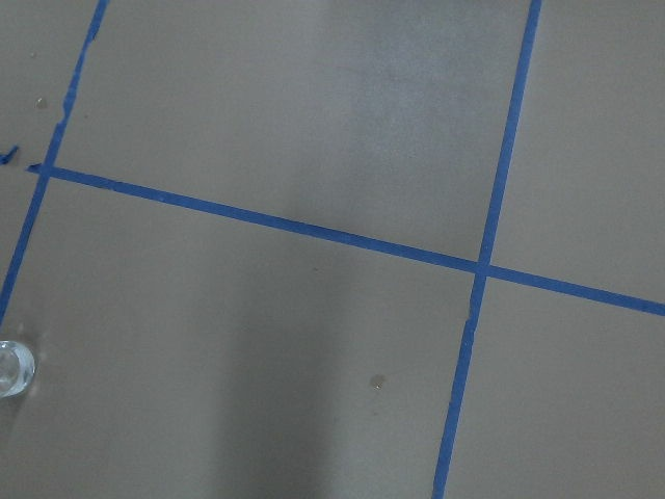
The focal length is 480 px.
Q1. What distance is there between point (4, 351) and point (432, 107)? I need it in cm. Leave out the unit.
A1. 42.3

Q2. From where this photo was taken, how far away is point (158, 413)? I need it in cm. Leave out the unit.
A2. 40.7

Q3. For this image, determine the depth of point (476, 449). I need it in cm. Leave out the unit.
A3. 39.4

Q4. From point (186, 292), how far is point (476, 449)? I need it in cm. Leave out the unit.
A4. 27.7

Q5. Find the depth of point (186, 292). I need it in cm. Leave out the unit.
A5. 42.0

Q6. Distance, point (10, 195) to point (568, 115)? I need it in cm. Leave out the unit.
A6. 51.0

